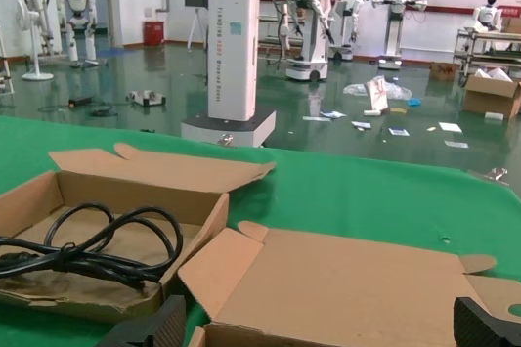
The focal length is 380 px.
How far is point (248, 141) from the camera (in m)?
2.52
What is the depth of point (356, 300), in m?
0.36
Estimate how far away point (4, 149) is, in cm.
71.5
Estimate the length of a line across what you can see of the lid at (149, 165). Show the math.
Physical size: about 30.9 cm
Endpoints: (49, 153), (256, 179)
Size in pixels = sqrt((256 - 49)^2 + (179 - 153)^2) = 209 px
